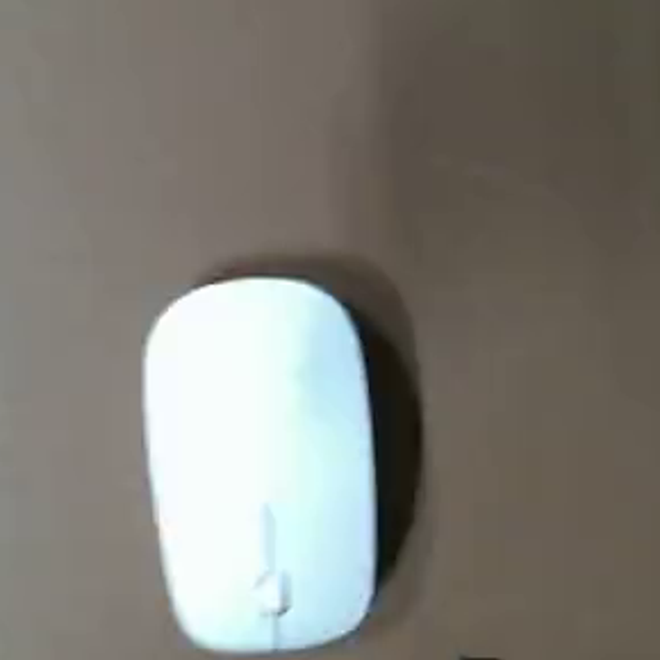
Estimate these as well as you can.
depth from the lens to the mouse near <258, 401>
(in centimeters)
23.0 centimeters.
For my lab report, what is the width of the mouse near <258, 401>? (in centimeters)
6.1 centimeters.
